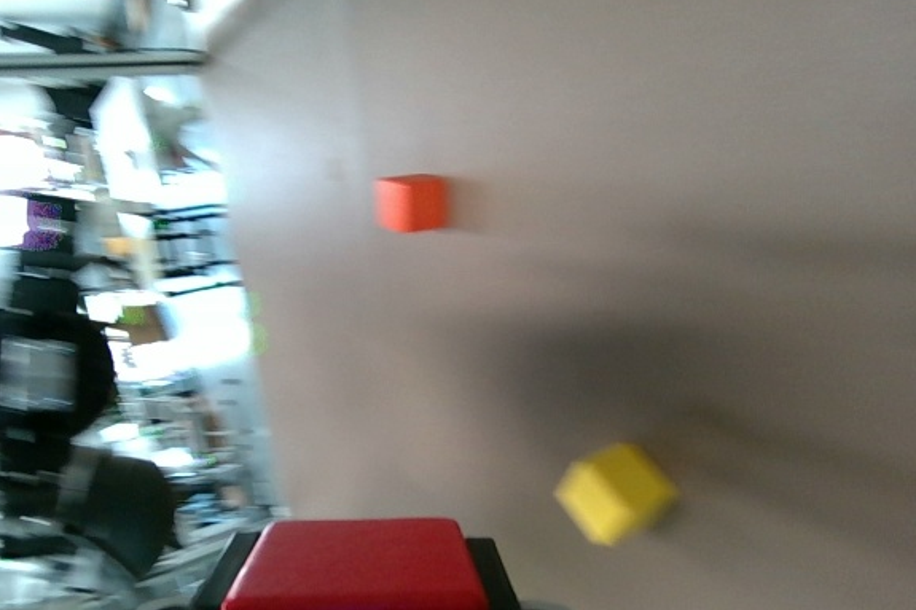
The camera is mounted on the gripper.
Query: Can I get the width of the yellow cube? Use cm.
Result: The real width of the yellow cube is roughly 7.2 cm.
